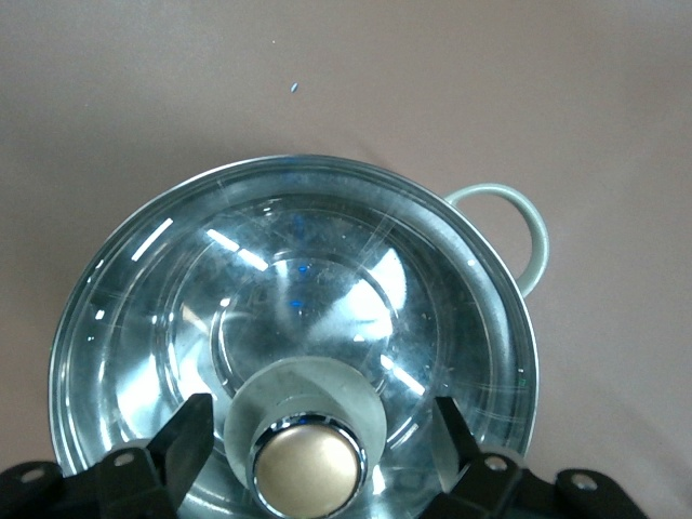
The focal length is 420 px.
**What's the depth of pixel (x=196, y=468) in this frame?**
About 5 in.

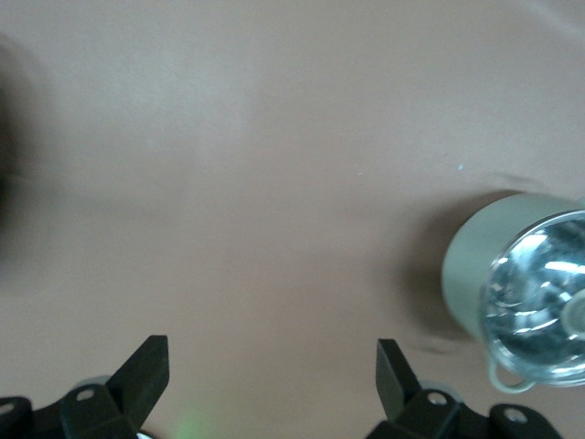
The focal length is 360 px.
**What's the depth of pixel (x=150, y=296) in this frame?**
About 23 in.

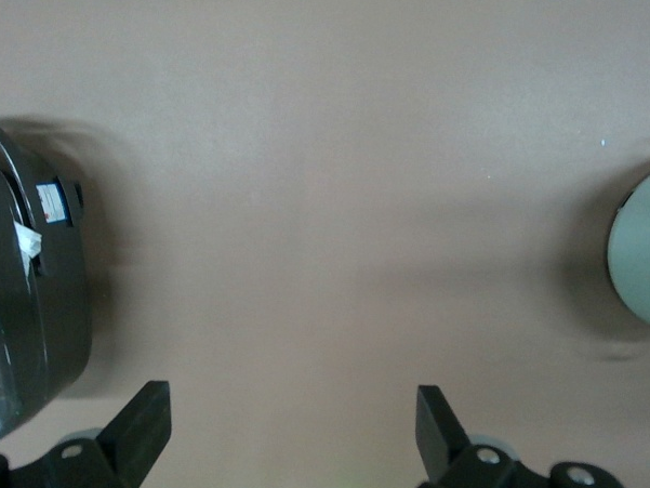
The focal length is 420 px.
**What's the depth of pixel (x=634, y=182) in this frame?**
About 23 in.

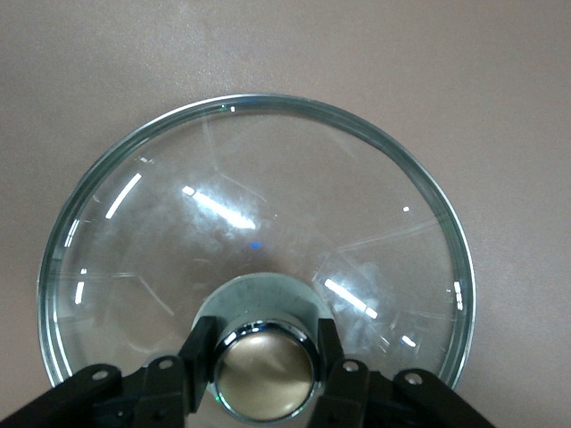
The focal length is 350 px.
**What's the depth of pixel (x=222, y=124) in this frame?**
About 7 in.

